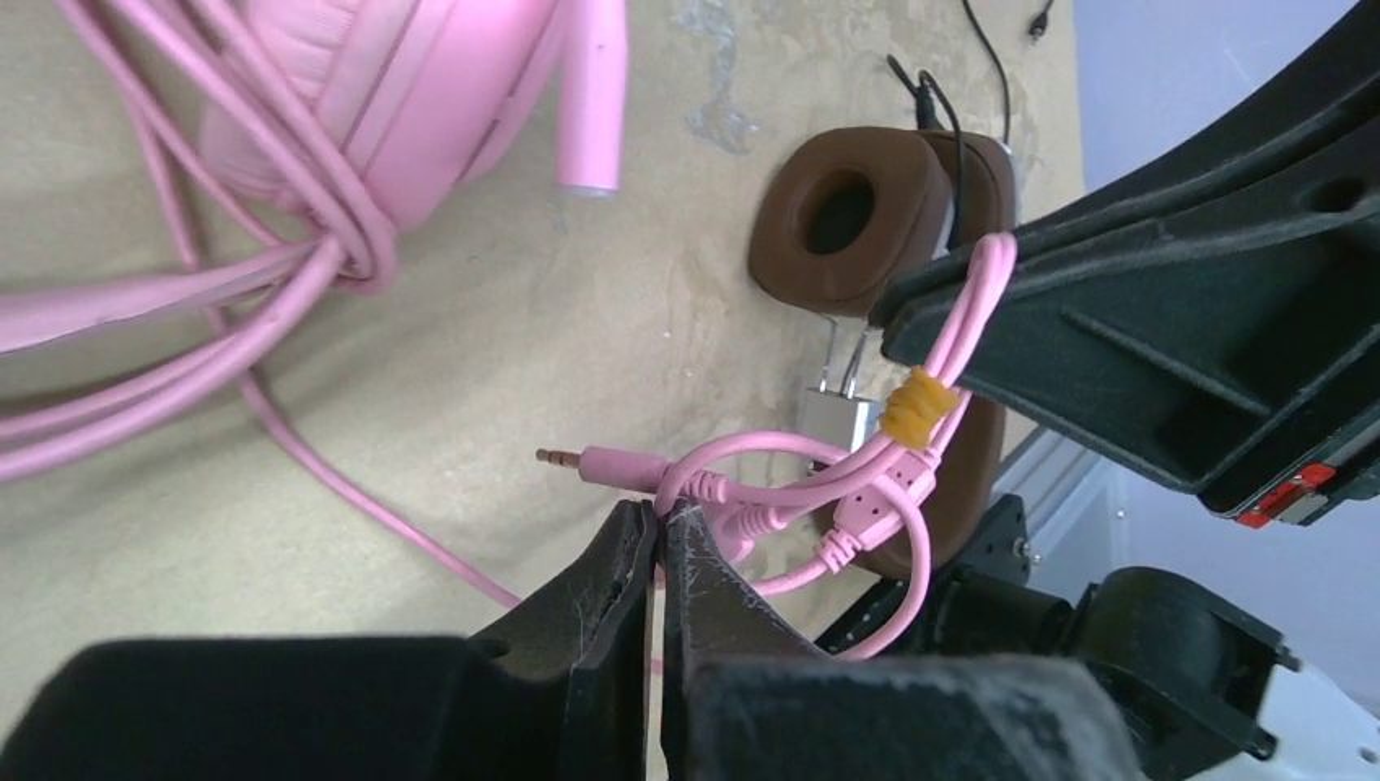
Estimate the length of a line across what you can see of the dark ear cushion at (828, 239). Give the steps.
Real span ≈ 7.9 cm
Opposite edges: (773, 295), (927, 141)
Span in the image = √((927 − 773)² + (295 − 141)²) = 218 px
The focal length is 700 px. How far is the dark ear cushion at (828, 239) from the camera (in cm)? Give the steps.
Depth = focal length × real span / span in the image = 700 × 7.9 / 218 = 25.4 cm
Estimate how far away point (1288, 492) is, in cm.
14.7
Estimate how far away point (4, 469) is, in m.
0.116
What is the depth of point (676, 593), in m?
0.092
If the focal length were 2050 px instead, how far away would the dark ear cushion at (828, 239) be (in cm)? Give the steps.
Depth = focal length × real span / span in the image = 2050 × 7.9 / 218 = 74.3 cm
